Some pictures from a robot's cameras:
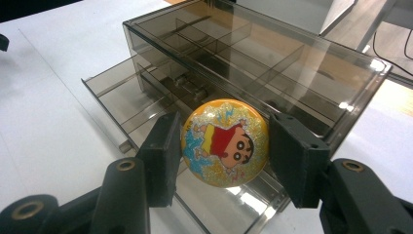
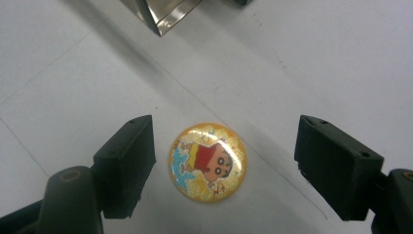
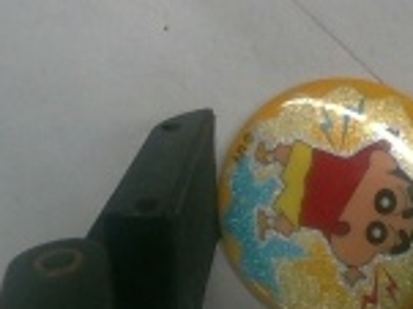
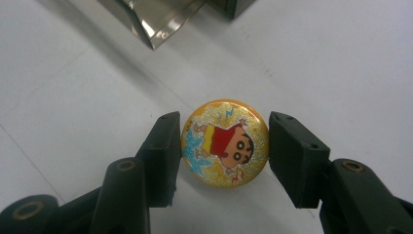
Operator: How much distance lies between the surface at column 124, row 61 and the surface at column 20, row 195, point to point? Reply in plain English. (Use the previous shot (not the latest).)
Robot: Estimated: 32 mm.
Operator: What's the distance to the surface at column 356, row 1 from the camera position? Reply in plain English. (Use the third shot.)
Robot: Around 112 mm.
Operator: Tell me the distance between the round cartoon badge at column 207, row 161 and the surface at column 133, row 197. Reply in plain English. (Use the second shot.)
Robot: It comes to 53 mm.
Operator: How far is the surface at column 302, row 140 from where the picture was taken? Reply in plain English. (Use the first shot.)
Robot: I'd say 72 mm.
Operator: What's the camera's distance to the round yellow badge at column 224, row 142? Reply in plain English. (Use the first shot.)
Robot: Roughly 88 mm from the viewpoint.
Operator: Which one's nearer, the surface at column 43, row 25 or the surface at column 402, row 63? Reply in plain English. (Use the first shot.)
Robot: That's the surface at column 43, row 25.
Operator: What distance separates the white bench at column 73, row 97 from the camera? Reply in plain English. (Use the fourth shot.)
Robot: Maybe 144 mm.
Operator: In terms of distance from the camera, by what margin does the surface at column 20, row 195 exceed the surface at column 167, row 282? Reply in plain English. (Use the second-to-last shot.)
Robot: The surface at column 20, row 195 sits 44 mm further back.
